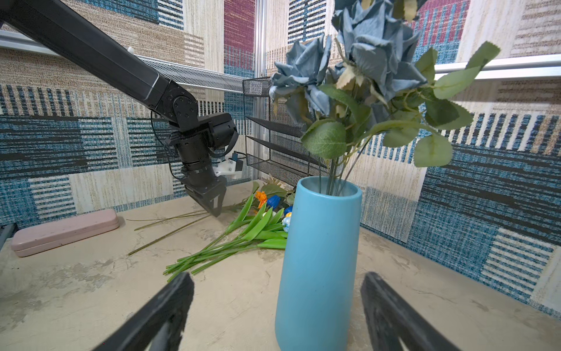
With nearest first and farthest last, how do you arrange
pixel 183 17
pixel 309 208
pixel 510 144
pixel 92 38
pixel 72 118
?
pixel 309 208, pixel 92 38, pixel 510 144, pixel 72 118, pixel 183 17

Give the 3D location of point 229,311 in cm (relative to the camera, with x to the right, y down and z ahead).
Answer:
(-7.6, 20.5, 31.2)

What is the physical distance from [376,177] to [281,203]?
285mm

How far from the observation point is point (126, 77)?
30.0 cm

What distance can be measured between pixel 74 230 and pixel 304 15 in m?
0.834

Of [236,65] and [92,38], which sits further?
[236,65]

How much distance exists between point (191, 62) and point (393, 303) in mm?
792

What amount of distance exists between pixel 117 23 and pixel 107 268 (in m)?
0.577

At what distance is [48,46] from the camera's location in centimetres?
25.0

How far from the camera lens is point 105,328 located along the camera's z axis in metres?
0.278

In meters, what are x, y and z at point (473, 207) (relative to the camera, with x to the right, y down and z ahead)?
(0.422, 0.069, 0.424)

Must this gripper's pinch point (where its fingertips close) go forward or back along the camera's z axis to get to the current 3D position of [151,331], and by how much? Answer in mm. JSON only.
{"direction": "back", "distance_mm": 28}

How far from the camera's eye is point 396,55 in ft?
0.519

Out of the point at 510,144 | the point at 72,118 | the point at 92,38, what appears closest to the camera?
the point at 92,38

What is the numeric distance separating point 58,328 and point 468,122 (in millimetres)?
575

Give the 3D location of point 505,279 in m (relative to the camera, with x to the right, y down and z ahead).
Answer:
(0.465, 0.203, 0.401)

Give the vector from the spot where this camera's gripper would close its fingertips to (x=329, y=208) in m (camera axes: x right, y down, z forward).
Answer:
(0.052, -0.018, 0.099)

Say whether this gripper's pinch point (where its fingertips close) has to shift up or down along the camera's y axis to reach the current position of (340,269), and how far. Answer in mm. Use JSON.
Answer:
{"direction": "down", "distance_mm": 45}

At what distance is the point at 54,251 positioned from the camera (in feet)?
1.347

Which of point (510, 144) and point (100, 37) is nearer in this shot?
point (100, 37)

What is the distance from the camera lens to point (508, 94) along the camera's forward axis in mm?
365

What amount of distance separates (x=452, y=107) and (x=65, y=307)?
1.917 ft

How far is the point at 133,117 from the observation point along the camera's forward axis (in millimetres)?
601

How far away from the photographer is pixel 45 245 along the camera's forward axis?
1.337ft

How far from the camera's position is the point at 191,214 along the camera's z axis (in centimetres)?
57.9

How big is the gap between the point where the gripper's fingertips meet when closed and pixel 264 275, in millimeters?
320

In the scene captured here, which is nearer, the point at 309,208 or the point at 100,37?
the point at 309,208
